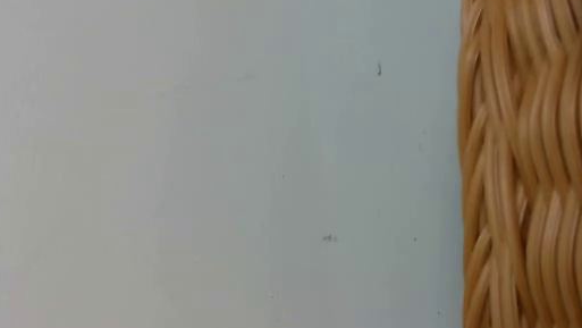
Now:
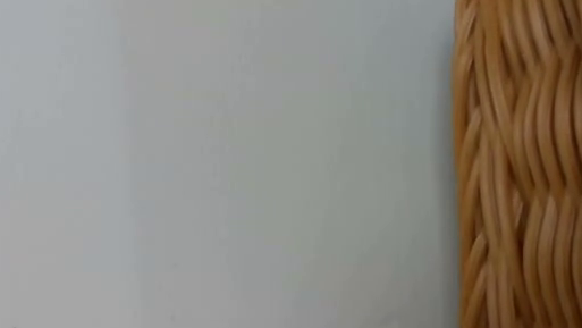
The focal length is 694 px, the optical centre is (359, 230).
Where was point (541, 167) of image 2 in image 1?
moved
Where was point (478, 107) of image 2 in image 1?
moved
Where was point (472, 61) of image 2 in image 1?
moved
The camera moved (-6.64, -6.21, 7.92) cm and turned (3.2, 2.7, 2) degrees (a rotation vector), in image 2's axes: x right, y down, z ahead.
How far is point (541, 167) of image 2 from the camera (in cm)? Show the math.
Match in image 1: it moved, so can't triangulate
Depth by eye ≈ 14.0 cm
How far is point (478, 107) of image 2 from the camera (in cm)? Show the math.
Match in image 1: it moved, so can't triangulate
Depth by eye ≈ 15.5 cm
